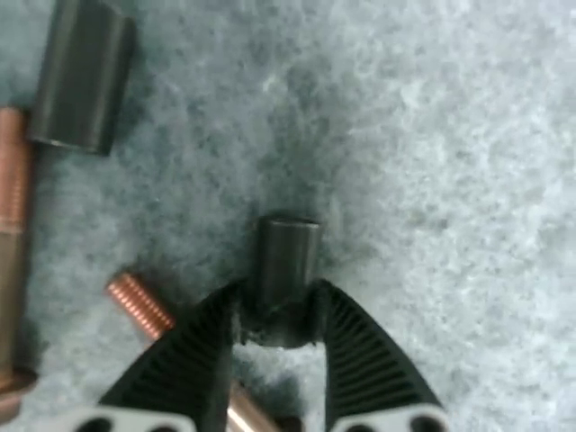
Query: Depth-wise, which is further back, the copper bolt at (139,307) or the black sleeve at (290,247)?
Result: the copper bolt
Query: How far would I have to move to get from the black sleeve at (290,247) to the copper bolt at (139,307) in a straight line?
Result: 2.1 inches
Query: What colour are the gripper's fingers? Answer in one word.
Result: Black
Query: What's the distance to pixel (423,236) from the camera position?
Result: 5.4 inches
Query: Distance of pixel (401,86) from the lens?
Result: 5.1 inches
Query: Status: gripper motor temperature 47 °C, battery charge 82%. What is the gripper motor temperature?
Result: The gripper motor temperature is 47 °C.
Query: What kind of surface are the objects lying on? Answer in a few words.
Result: A mottled grey surface
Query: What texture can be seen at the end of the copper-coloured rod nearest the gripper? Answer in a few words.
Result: Ridged screw threads
